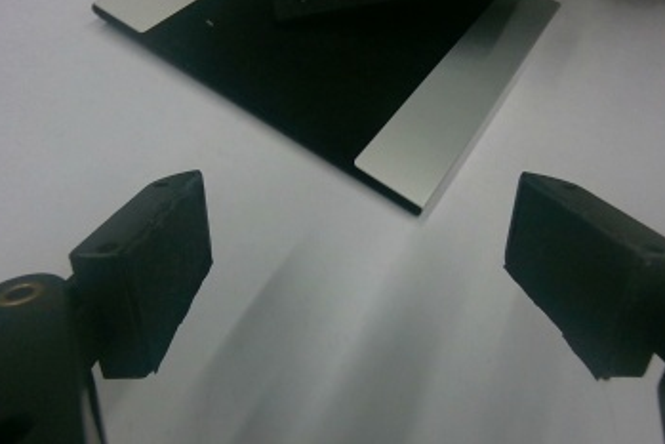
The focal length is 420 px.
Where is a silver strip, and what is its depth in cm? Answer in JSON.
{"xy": [410, 155], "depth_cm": 15.7}
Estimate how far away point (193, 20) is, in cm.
18.2
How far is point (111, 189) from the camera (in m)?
0.136
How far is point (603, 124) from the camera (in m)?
0.180
